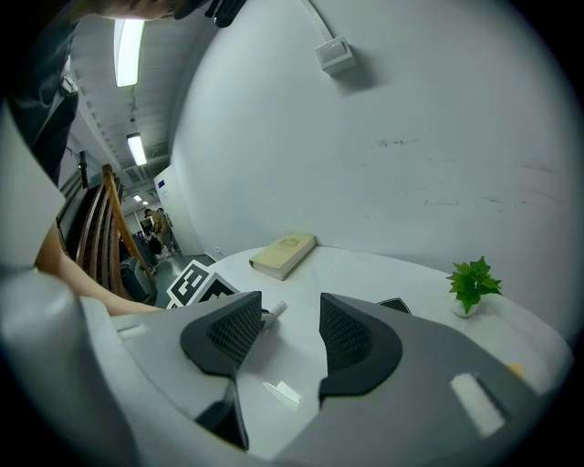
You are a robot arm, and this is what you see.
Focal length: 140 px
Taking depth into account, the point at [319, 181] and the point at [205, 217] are 161 cm apart.
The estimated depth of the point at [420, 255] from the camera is 31 cm.
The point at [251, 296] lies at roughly 9 cm from the camera.
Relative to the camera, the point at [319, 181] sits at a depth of 43 cm.
